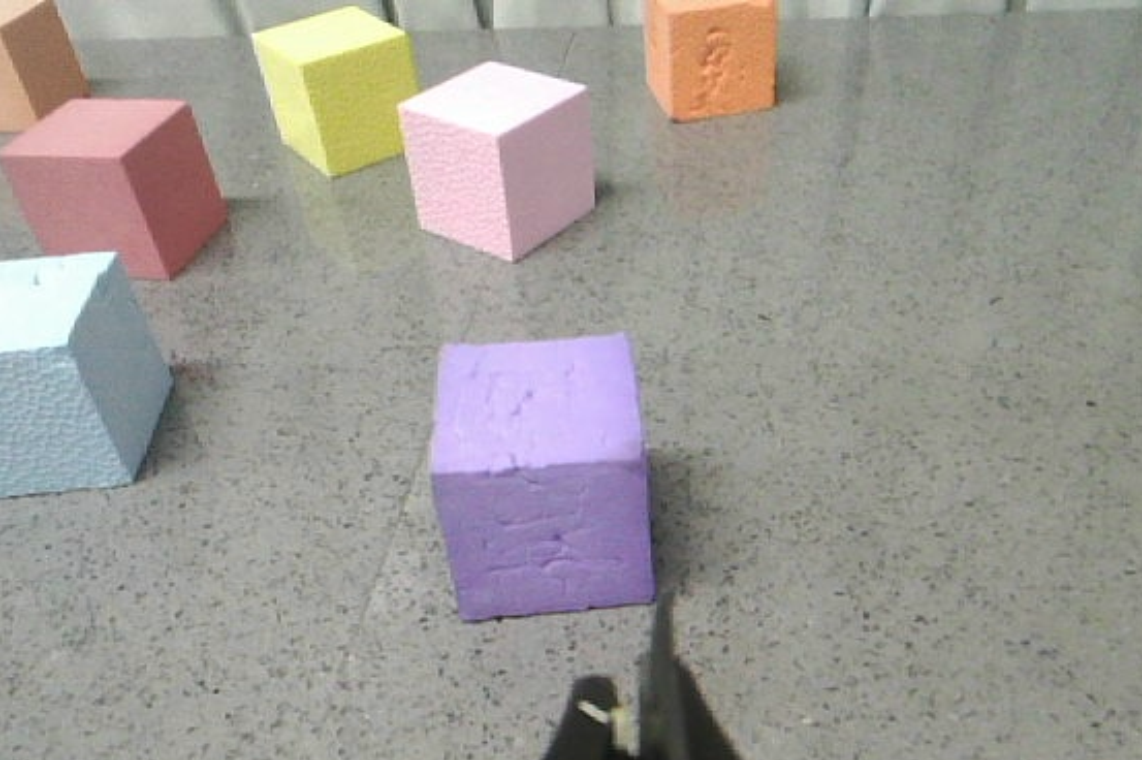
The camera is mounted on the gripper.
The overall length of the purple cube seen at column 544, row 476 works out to 81 mm.
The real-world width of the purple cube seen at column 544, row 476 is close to 57 mm.
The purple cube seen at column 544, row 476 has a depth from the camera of 271 mm.
